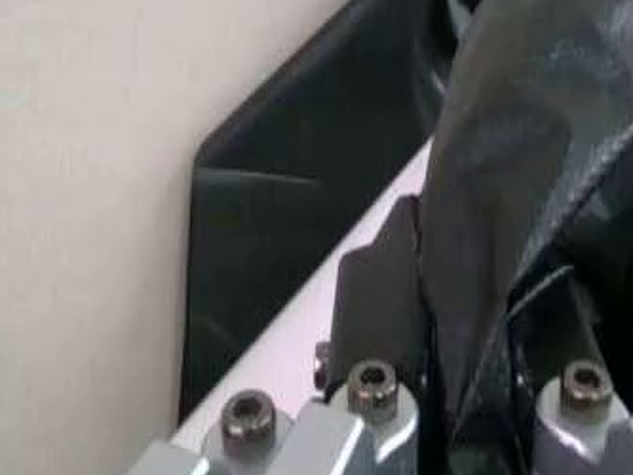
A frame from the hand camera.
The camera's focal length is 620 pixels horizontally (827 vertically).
In this picture, how far from the camera is the garbage bag near column 620, row 141? Use m.
Looks like 0.097 metres.

Quick one: how much further out is the spot at pixel column 126, row 325 than the spot at pixel column 489, row 152? Use m.
My estimate is 0.245 metres.

Distance, the garbage bag near column 620, row 141 to the spot at pixel column 141, row 151? Use m.
Roughly 0.267 metres in a straight line.

